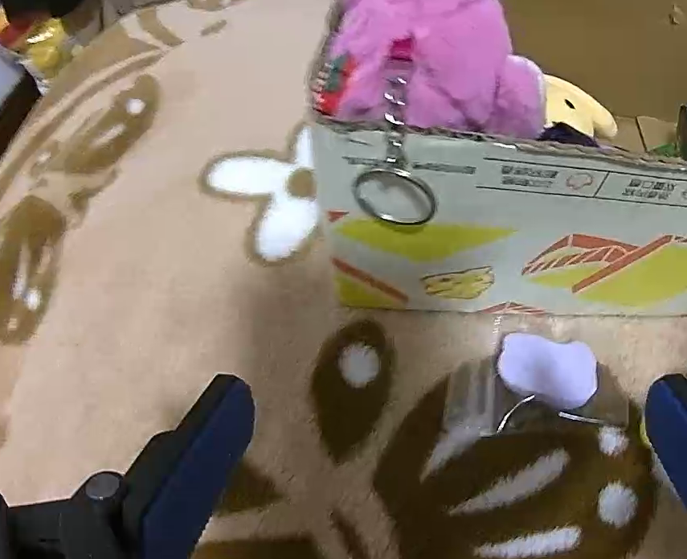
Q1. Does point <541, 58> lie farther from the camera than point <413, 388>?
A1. Yes.

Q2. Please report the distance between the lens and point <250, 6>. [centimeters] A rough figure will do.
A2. 35

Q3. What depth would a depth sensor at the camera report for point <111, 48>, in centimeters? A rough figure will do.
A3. 37

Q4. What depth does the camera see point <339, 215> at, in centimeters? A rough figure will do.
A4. 15

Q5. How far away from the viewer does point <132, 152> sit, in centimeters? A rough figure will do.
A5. 28

